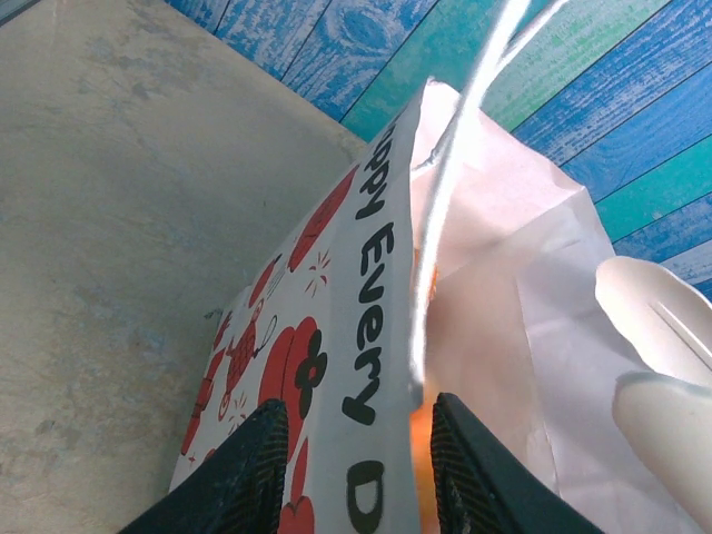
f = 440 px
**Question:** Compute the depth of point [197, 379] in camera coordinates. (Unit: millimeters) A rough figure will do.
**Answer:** 329 mm

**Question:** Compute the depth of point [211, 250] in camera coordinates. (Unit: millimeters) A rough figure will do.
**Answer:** 385 mm

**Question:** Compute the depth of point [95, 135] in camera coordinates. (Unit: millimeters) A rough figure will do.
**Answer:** 369 mm

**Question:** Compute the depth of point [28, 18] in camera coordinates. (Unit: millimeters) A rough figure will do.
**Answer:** 382 mm

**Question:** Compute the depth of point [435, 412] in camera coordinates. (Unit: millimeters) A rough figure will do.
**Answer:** 92 mm

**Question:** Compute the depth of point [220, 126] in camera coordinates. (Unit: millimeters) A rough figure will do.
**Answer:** 459 mm

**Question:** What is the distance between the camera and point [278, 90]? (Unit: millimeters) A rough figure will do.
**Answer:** 544 mm

